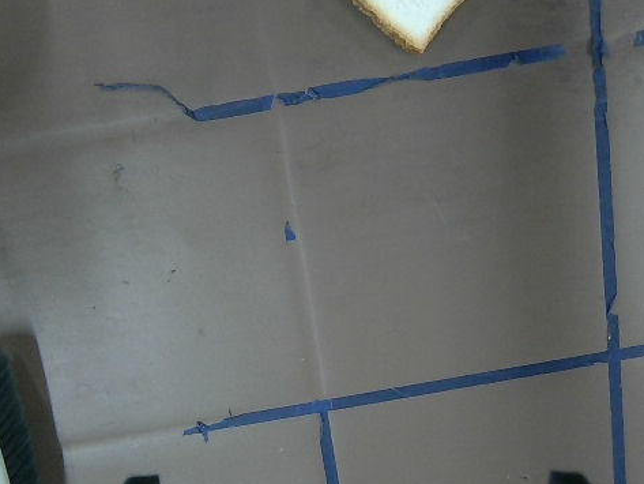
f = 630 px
lens-to-point at (x=157, y=344) distance	48.7 cm
the point at (x=203, y=201) depth from viewpoint	46.8 cm
sensor-to-point at (x=282, y=431) distance	50.7 cm
estimated depth of the point at (x=214, y=393)	49.7 cm
measured distance the point at (x=123, y=457) to the point at (x=203, y=201)	22.0 cm
